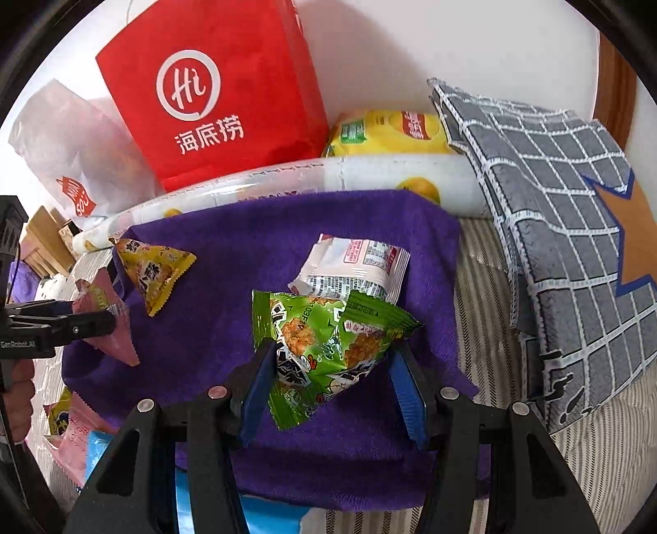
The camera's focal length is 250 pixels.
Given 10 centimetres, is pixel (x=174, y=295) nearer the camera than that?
Nope.
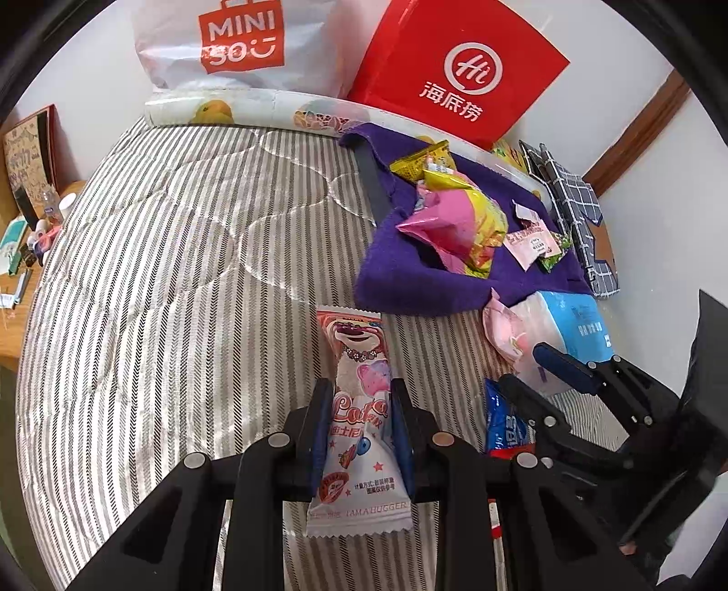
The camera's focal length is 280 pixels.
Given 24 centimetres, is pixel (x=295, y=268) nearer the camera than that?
Yep.
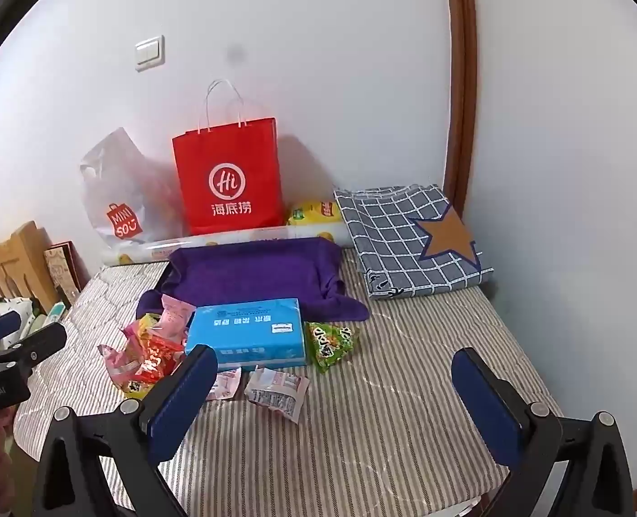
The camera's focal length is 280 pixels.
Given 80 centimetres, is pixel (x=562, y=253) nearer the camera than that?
Yep.
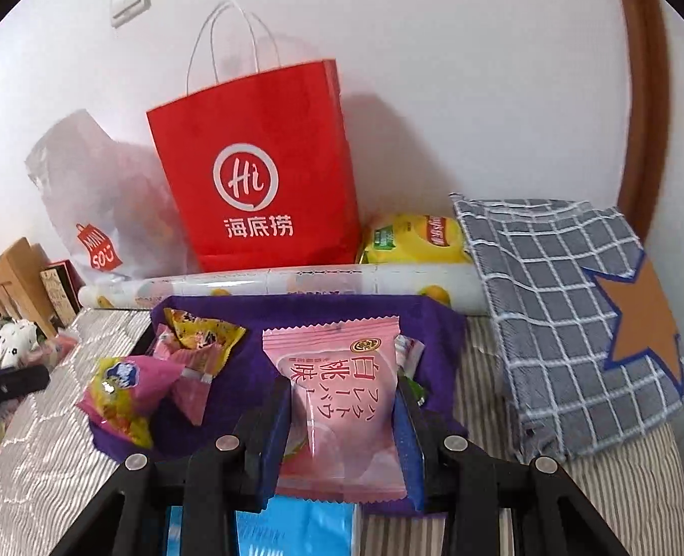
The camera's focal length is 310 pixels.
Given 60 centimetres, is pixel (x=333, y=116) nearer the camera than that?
Yep.
